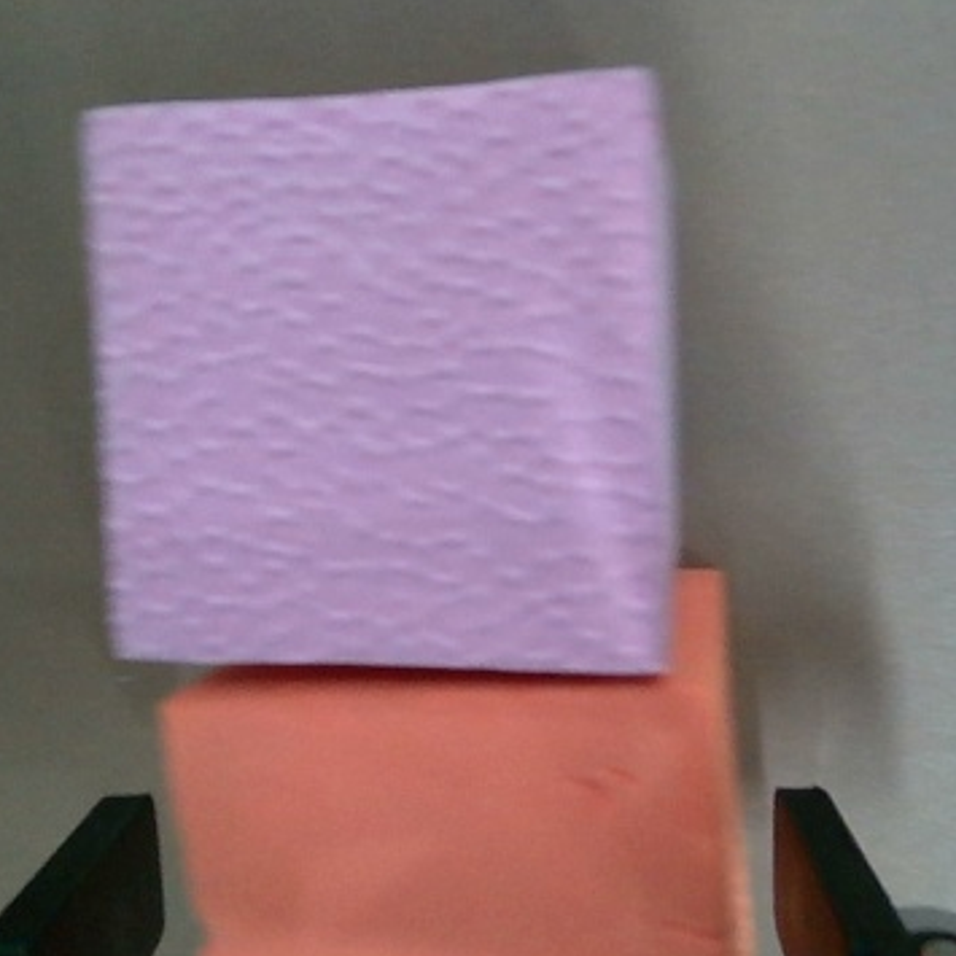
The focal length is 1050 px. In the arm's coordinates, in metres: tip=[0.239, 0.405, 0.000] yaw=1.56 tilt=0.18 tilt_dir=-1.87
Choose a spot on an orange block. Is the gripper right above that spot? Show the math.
Orange block: at (453, 879)
Going straight down, the gripper lands at: (467, 803)
Offset right in the image ≈ 0.010 m
Offset up in the image ≈ 0.013 m, ignoring height (the point only appears below the landing spot because of the viewpoint)
Image right, in the arm's axes = (cos(yaw), sin(yaw)) = (cos(1.56), sin(1.56)) = (0.011, 1.000)
Image up, in the arm's axes = (-sin(yaw), cos(yaw)) = (-1.000, 0.011)
Move = offset right × image right + offset up × image up = 0.010 × (0.011, 1.000) + 0.013 × (-1.000, 0.011) = (-0.013, 0.010) m
Goal = tip + move = (0.239, 0.405) + (-0.013, 0.010) = (0.226, 0.415) m
Distance to move = √((-0.013)² + 0.010²) = 0.016 m
Lined up (within 0.02 m)? 0.016 < 0.02, so yes
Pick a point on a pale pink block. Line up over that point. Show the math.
Pale pink block: at (375, 370)
Going straight down, the gripper lands at: (467, 803)
Offset right in the image ≈ 0.004 m
Offset up in the image ≈ 0.069 m
Image right, in the arm's axes = (cos(yaw), sin(yaw)) = (cos(1.56), sin(1.56)) = (0.011, 1.000)
Image up, in the arm's axes = (-sin(yaw), cos(yaw)) = (-1.000, 0.011)
Move = offset right × image right + offset up × image up = 0.004 × (0.011, 1.000) + 0.069 × (-1.000, 0.011) = (-0.069, 0.005) m
Goal = tip + move = (0.239, 0.405) + (-0.069, 0.005) = (0.170, 0.410) m
Distance to move = √((-0.069)² + 0.005²) = 0.069 m
Already lined up (within 0.02 m)? 0.069 ≥ 0.02, so no
